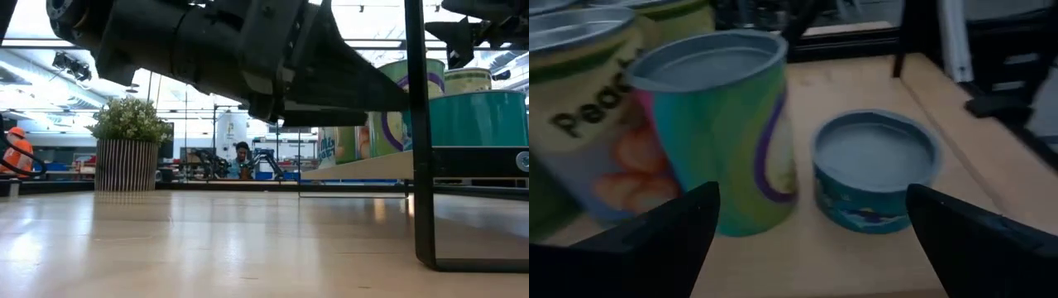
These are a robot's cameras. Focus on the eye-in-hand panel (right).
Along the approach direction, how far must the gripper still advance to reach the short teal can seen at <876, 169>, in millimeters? 21 millimeters.
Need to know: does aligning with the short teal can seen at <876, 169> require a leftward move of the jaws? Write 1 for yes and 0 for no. 0
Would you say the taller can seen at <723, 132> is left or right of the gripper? Left, that's it.
